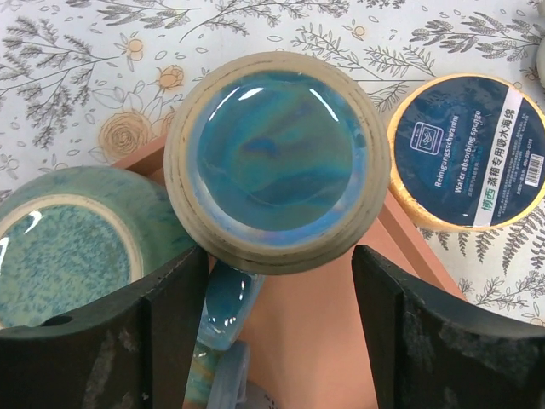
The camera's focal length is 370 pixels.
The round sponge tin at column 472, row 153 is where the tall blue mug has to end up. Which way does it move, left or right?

right

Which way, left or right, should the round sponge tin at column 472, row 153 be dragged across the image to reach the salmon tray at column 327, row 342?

left

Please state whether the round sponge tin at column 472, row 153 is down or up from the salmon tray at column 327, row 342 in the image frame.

up

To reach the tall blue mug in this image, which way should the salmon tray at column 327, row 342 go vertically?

up

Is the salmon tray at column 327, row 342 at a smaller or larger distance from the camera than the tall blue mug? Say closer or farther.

farther

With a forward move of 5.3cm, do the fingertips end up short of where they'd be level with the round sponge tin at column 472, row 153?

Yes

